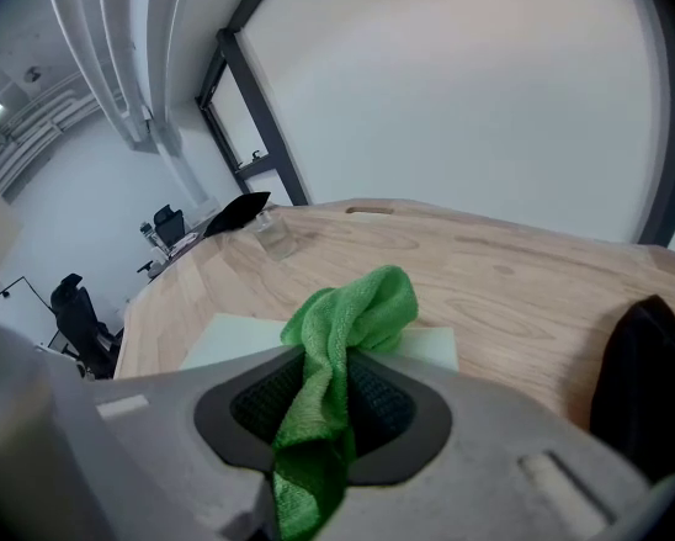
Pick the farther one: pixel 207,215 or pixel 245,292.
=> That's pixel 207,215.
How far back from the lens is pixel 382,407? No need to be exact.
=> It's roughly 3 in from the lens.
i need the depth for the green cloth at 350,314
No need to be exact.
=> Depth: 4 in.
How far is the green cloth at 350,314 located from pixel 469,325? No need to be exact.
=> roughly 5 in
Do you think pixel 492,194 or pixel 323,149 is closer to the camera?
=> Pixel 492,194 is the nearer one.
